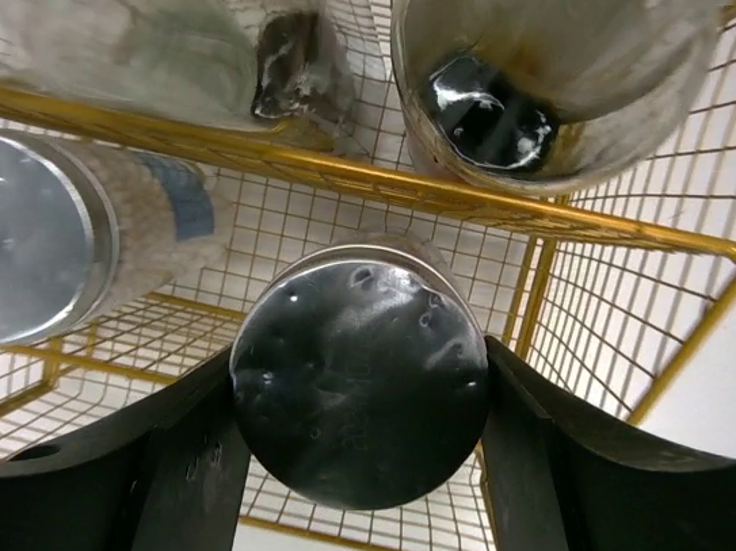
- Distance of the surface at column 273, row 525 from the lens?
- 22.1 cm.
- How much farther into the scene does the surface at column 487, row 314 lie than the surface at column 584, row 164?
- 19.9 cm.
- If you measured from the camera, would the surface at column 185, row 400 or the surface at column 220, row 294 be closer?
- The surface at column 185, row 400.
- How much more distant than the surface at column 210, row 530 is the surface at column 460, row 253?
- 21.2 cm.
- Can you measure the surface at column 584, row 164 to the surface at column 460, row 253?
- 19.7 cm.
